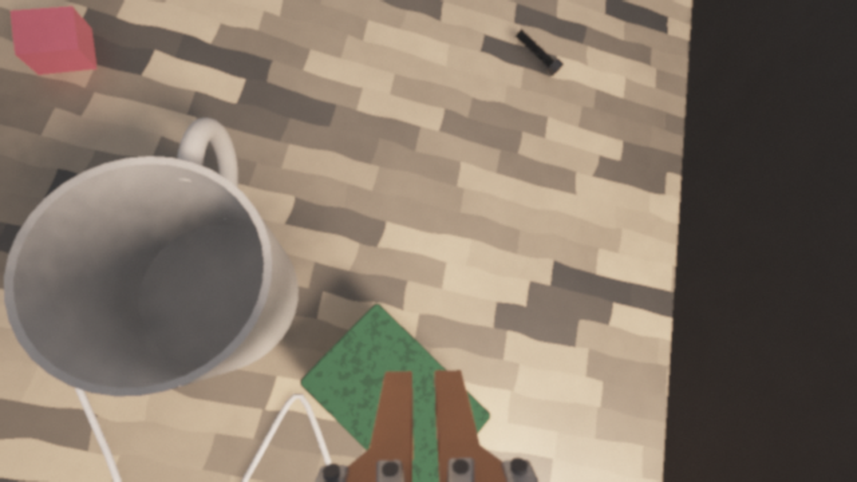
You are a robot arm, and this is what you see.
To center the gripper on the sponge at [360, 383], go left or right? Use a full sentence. In the photo, the sponge at [360, 383] is found to the left of the gripper.
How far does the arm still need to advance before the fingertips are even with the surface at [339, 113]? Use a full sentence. Looking down the gripper's axis, the fingertips are behind the surface at [339, 113] by 18 cm.
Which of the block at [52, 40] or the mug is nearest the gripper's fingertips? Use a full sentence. Looking at the block at [52, 40] and the mug, the one closer to the robot's fingers is the mug.
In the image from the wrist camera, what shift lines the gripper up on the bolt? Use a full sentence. In its own frame, the gripper should go toward the bolt by 9 cm right and 13 cm up.
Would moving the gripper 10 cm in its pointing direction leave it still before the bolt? Yes.
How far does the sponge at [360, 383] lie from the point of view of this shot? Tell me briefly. The sponge at [360, 383] sits 23 cm from the camera.
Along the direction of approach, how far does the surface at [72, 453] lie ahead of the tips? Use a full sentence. The along-axis distance from the fingertips to the surface at [72, 453] works out to 6 cm.
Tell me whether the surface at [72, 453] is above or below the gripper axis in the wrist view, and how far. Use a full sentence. The vertical component of the surface at [72, 453]'s offset from the gripper axis, in the wrist image, is 8 cm down.
